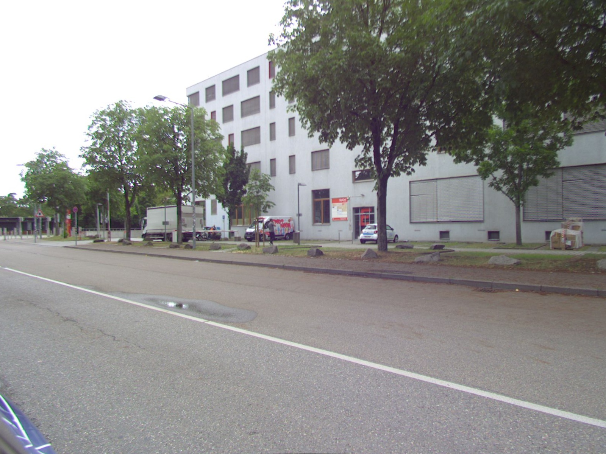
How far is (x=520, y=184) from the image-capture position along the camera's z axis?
22.1 m

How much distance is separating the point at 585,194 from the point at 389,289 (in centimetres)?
2183

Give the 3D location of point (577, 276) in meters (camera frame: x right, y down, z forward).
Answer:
(6.62, 1.17, 8.97)

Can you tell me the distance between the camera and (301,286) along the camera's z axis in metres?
9.56

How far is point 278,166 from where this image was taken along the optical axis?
41372 millimetres

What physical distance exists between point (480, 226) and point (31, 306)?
2712 centimetres

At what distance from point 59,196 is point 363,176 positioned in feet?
105

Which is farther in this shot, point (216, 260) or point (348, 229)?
point (348, 229)

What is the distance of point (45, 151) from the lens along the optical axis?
48.7 meters

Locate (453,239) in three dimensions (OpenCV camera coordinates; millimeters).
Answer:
(11575, 965, 28828)

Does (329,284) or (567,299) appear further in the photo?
(329,284)

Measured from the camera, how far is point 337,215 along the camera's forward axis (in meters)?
36.0

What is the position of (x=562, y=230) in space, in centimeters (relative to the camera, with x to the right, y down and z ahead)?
(1413, 19, 2025)

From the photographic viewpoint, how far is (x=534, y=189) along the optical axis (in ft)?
82.8

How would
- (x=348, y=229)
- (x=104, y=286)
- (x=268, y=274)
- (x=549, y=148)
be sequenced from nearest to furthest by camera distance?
1. (x=104, y=286)
2. (x=268, y=274)
3. (x=549, y=148)
4. (x=348, y=229)

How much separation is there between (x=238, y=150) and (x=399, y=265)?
36.4 m

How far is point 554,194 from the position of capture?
24517 mm

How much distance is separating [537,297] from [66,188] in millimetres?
45212

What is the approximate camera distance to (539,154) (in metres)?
20.8

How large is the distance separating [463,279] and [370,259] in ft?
16.8

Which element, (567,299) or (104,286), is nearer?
(567,299)

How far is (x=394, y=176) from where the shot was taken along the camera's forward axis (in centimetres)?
1587

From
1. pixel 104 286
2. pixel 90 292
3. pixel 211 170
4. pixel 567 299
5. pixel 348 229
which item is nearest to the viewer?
pixel 567 299
